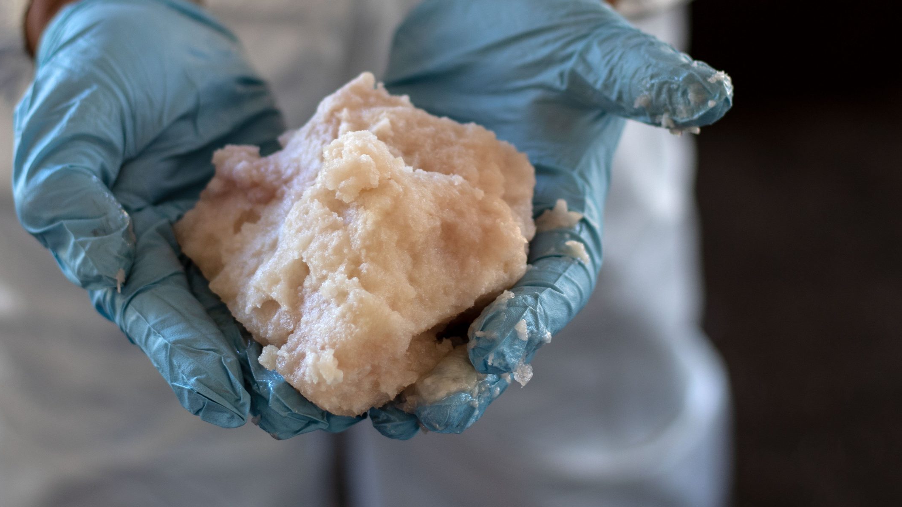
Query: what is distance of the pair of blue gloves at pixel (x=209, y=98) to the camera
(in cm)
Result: Approximately 44.7 cm.
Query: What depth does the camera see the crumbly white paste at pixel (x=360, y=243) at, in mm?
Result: I'd say 391 mm.
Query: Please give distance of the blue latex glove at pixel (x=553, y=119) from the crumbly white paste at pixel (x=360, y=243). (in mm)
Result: I get 94 mm.
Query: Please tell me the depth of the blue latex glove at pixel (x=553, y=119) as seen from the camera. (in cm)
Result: That's 43.7 cm.
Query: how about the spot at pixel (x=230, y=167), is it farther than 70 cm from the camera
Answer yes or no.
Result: no
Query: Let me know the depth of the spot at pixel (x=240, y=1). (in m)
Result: It's roughly 0.535 m from the lens.
